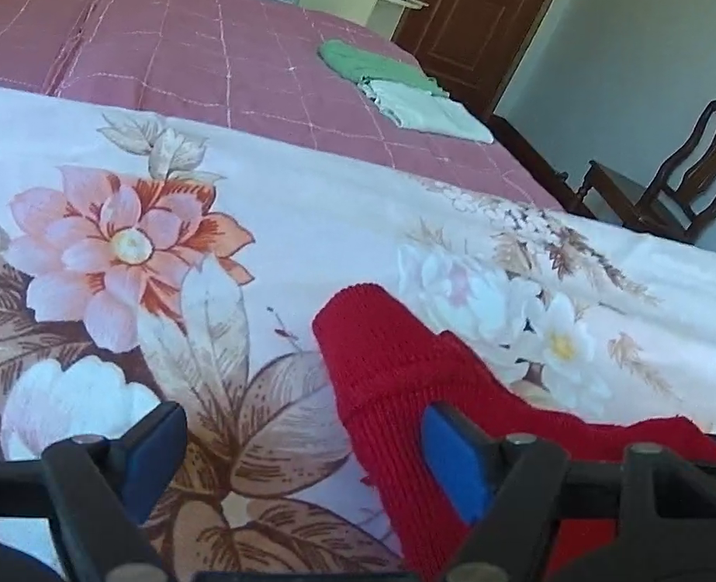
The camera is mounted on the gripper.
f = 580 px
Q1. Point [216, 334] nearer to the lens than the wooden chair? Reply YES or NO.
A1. YES.

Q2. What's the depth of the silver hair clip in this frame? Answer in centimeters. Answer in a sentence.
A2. No silver hair clip in view, so I can't say.

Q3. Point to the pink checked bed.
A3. [209, 62]

